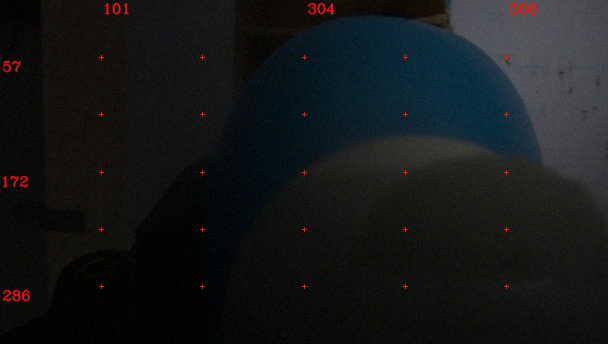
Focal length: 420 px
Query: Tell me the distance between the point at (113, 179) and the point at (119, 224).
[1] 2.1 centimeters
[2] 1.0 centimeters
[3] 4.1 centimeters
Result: 3
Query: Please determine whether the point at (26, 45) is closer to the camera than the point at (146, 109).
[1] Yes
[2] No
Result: 2
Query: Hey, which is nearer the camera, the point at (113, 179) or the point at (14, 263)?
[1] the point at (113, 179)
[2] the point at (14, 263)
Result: 1
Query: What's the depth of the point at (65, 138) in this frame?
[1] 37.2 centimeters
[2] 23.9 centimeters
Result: 1
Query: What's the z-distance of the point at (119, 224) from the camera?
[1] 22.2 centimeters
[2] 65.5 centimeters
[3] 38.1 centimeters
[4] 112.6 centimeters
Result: 3
